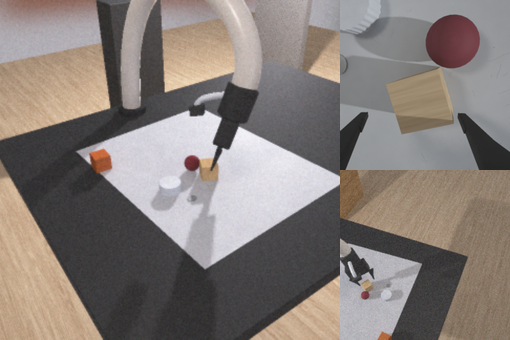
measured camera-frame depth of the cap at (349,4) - 13 cm
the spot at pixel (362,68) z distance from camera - 16 cm
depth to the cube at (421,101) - 12 cm
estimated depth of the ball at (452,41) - 11 cm
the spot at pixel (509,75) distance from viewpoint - 14 cm
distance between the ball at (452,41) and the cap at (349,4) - 9 cm
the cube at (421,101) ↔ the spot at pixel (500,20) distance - 9 cm
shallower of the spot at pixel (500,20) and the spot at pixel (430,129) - The spot at pixel (500,20)
